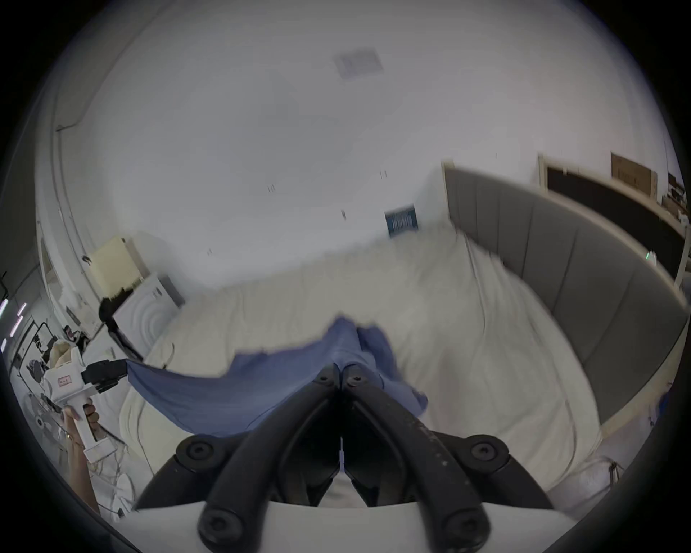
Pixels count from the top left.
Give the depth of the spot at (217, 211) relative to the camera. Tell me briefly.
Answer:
Its depth is about 108.9cm.
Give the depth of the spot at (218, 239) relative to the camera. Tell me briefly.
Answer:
Its depth is about 118.9cm.
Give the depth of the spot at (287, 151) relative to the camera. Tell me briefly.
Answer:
Its depth is about 92.3cm.
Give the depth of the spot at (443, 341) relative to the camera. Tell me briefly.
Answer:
Its depth is about 48.0cm.
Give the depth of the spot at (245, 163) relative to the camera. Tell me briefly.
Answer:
Its depth is about 94.7cm.
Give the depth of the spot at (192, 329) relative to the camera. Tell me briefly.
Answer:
Its depth is about 92.4cm.
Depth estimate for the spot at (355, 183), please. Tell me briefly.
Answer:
I'd say 102.5cm.
